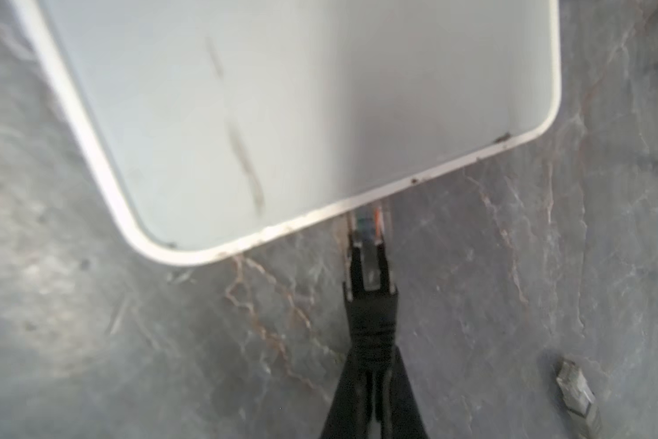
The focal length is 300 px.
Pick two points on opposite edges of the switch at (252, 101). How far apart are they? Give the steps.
Actual size ~ 14.0 cm
Opposite edges: (59, 101), (560, 101)
Apparent size = 560 - 59 = 501 px
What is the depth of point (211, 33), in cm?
6.5
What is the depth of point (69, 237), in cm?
6.2
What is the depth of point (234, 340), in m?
0.080
